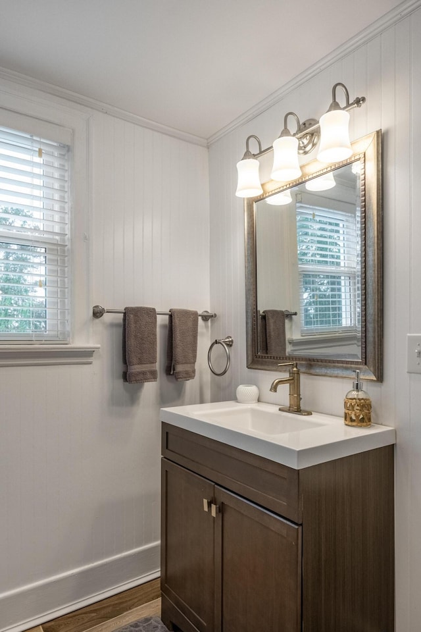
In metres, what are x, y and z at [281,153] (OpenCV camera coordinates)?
(0.28, -0.64, 1.71)

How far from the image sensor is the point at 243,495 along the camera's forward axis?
4.67 feet

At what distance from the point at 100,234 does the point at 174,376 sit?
0.78 m

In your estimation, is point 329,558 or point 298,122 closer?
point 329,558

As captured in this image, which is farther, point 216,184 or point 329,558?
point 216,184

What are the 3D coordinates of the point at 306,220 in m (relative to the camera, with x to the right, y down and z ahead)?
(0.40, -0.40, 1.84)

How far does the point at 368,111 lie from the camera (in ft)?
5.24

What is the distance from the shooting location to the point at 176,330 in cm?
219

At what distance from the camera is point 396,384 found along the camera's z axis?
150 centimetres

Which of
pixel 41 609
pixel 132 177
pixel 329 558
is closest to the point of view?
pixel 329 558

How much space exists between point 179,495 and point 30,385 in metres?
0.78

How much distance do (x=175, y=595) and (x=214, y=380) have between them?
102 cm

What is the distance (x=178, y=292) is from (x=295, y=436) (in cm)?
118

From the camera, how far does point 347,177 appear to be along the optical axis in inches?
65.2

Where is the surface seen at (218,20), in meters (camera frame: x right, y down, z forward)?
(0.03, -1.04, 1.54)

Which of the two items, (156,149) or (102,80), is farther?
(156,149)

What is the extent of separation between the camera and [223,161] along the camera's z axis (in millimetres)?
2357

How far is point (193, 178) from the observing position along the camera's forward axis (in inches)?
95.6

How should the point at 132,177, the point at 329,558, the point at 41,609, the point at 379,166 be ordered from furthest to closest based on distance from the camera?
the point at 132,177, the point at 41,609, the point at 379,166, the point at 329,558

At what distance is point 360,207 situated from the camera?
5.28ft

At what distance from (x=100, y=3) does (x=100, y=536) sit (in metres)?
2.14

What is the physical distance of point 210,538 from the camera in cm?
156

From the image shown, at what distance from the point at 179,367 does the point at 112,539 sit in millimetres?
858
